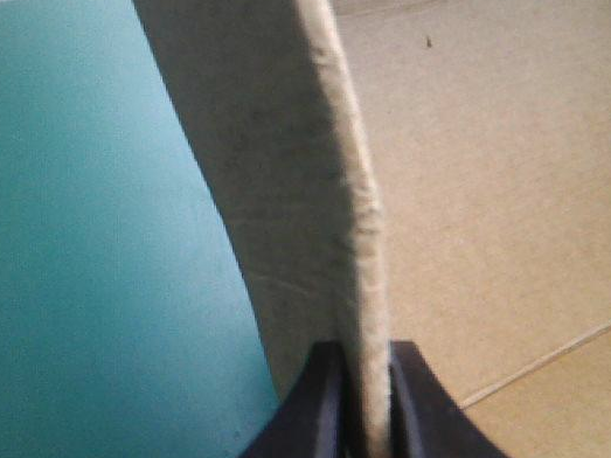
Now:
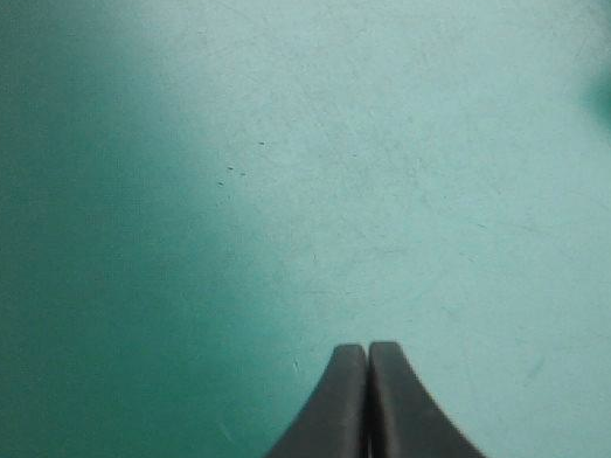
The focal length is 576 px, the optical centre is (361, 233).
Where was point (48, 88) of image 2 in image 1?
[22, 311]
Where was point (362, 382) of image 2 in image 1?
on the gripper
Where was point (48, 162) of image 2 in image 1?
[17, 414]
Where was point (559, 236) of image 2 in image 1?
out of view
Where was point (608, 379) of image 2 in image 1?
out of view
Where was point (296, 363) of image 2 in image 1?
out of view
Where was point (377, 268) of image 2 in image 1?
out of view
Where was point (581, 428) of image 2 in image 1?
out of view
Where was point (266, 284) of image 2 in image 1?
out of view
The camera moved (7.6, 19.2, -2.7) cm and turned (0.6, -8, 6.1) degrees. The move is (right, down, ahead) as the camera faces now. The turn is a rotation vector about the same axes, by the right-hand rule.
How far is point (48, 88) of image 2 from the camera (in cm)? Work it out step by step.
Same point in image 1: (22, 311)
Lens distortion: small
Without the rotation = (22, 311) rotated by (-0.6, 8, -6.1) degrees = (132, 341)
Parallax in y = 341 − 88 = 253 px
Pixels from centre = 341 − 233 = 108 px
Depth = (focal length × move down − pixels from centre × move ahead) / parallax = (576 × 19.2 − 108 × (-2.7)) / 253 = (11059.2 − (-291.6)) / 253 = 11350.8 / 253 = 44.9 cm
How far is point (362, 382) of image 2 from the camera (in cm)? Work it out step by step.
Same point in image 1: it moves with the camera, so can't triangulate
Depth by eye ≈ 9.8 cm
